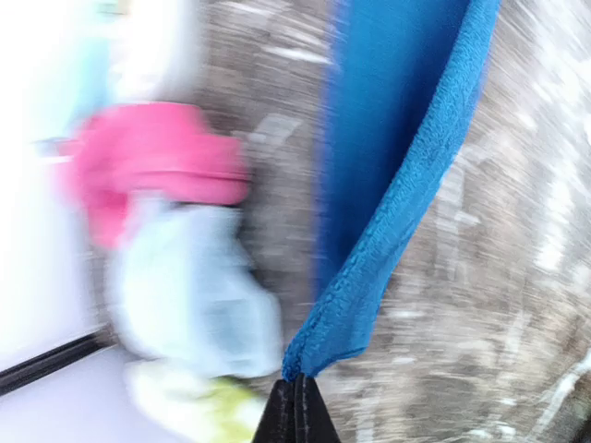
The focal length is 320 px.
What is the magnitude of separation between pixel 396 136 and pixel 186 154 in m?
0.152

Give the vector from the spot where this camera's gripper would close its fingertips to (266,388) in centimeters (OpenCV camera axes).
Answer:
(-2.3, 10.9, 19.1)

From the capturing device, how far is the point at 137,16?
225 mm

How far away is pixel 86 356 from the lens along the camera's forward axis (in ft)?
1.635

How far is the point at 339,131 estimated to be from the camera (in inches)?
7.99

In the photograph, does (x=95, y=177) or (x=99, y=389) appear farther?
(x=99, y=389)

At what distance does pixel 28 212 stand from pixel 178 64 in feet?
1.197

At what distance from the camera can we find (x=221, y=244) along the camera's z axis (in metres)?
0.258

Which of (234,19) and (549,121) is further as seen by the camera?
(234,19)

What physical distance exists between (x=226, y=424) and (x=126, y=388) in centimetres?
25.9

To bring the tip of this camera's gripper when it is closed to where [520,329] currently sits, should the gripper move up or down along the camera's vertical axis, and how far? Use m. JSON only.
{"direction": "down", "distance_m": 0.023}

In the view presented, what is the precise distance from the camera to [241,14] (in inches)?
9.01

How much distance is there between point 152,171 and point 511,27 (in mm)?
278

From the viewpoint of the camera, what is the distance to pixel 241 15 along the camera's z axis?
0.752 ft

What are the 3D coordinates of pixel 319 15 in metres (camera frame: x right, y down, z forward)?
(0.024, -0.156, 0.202)

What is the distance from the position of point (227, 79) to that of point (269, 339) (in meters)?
0.228

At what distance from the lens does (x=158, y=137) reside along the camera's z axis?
0.736 feet

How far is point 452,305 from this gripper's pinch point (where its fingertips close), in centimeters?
15.7

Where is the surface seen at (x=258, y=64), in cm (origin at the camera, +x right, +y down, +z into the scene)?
(-2.4, -12.7, 23.1)

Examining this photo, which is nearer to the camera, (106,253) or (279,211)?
(279,211)

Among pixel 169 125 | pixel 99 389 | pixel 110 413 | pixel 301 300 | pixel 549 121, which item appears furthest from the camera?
pixel 99 389

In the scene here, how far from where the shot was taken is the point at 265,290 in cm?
26.4

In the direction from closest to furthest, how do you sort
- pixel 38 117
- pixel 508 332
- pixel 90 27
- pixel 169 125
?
1. pixel 508 332
2. pixel 169 125
3. pixel 90 27
4. pixel 38 117

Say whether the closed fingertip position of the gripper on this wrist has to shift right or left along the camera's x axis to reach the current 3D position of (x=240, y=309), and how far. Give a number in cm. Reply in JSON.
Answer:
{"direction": "left", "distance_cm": 4.3}

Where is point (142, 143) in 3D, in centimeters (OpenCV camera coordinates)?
(-11.2, -6.1, 22.3)

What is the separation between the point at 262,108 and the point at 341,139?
0.073 m

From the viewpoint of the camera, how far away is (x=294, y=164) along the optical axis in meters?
0.234
